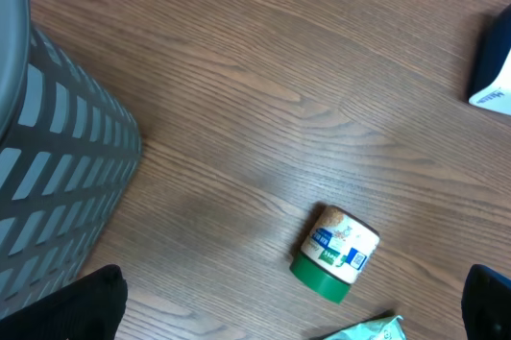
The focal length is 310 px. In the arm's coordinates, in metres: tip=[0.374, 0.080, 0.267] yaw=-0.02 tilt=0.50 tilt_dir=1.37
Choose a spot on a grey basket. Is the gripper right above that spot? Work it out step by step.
Grey basket: at (37, 173)
Going straight down, the gripper lands at: (253, 209)
Error right in the picture ≈ -0.111 m
Error up in the picture ≈ 0.035 m
Picture right, in the arm's axes = (cos(yaw), sin(yaw)) = (cos(-0.02), sin(-0.02)) = (1.000, -0.020)
Picture up, in the arm's axes = (-sin(yaw), cos(yaw)) = (0.020, 1.000)
Move = error right × picture right + error up × picture up = -0.111 × (1.000, -0.020) + 0.035 × (0.020, 1.000) = (-0.110, 0.037) m
New position = tip + move = (0.374, 0.080) + (-0.110, 0.037) = (0.264, 0.117) m
Distance to move = √((-0.110)² + 0.037²) = 0.116 m
Lined up (within 0.02 m)? 0.116 ≥ 0.02, so no
